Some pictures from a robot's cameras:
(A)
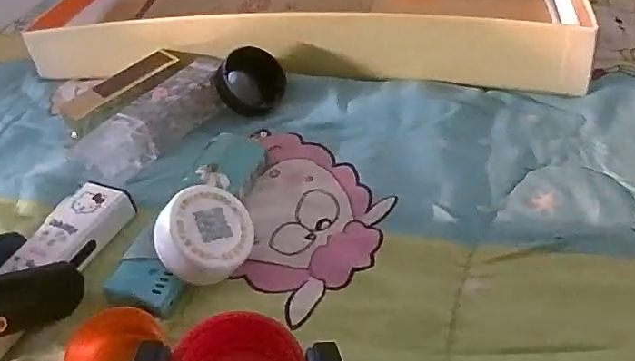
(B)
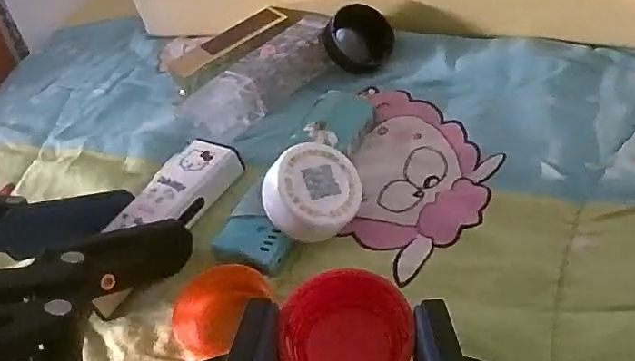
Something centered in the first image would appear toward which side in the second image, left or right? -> right
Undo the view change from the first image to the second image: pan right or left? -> right
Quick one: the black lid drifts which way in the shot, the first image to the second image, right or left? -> right
